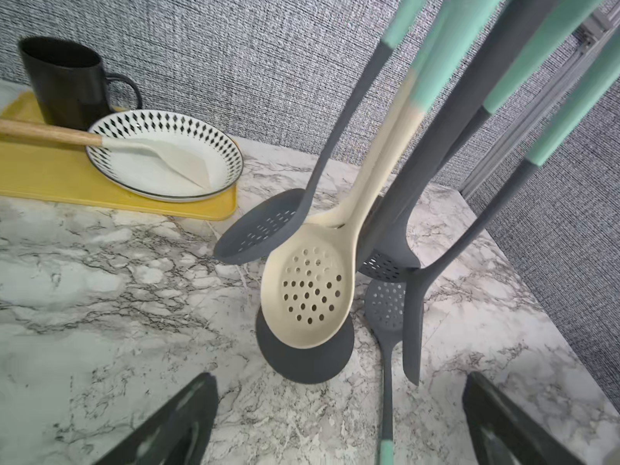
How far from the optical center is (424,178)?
0.581 ft

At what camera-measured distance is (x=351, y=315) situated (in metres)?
0.388

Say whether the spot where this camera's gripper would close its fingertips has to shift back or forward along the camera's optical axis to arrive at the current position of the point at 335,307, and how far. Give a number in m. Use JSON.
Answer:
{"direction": "forward", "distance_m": 0.114}

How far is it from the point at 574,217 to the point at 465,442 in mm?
608

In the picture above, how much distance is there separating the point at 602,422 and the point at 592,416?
0.075 ft

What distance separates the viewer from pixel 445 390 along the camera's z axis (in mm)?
362

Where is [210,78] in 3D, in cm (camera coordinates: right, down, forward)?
(-19.0, -27.9, 53.2)

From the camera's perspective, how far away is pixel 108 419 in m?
0.243

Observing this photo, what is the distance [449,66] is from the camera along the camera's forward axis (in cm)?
11.2

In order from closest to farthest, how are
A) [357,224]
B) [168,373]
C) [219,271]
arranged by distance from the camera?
[357,224] < [168,373] < [219,271]

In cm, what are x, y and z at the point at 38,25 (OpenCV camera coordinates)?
(-41.6, -29.9, 45.4)

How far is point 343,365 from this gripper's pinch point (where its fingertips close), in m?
0.267

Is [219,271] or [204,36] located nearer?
[219,271]

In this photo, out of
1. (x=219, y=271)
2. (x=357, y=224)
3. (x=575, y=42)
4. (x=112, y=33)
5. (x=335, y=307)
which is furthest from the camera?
(x=575, y=42)

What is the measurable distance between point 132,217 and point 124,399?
0.689ft

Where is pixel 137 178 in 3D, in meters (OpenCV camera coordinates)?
(-0.238, -0.070, 0.391)

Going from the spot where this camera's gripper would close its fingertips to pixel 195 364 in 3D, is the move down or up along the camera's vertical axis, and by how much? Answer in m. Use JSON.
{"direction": "down", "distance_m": 0.080}

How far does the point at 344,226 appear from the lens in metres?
0.200

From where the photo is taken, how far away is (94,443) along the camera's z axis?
23.2 centimetres

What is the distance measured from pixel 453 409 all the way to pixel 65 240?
20.97 inches

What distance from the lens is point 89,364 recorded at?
0.263 m

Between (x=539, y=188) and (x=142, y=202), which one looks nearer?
(x=142, y=202)

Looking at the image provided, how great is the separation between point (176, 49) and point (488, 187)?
89.2 centimetres

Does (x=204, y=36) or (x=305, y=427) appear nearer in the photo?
(x=305, y=427)

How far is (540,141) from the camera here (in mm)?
131

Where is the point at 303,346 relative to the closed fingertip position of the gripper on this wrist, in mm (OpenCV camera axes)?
(-13, 35, 119)

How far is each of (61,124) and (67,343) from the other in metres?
0.302
